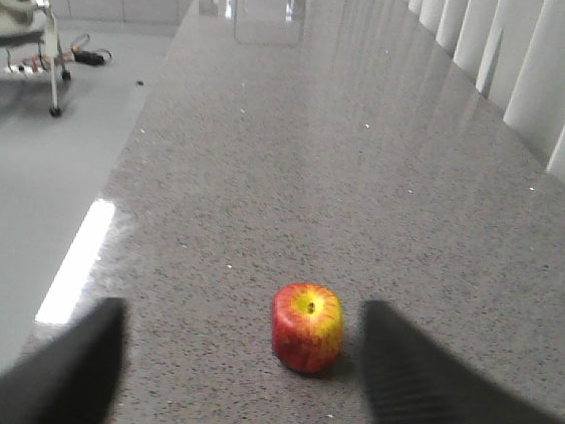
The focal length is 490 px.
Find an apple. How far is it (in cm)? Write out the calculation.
Pixel: (306, 311)
Edge pixels: (307, 283), (307, 372)
Size in pixels = 372 - 283 = 89 px
True size ≈ 7.7 cm
Depth = focal length × true size / size in pixels = 490 × 7.7 / 89 = 42.4 cm
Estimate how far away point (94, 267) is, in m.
0.553
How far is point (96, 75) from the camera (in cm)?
321.9
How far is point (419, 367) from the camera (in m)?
0.090
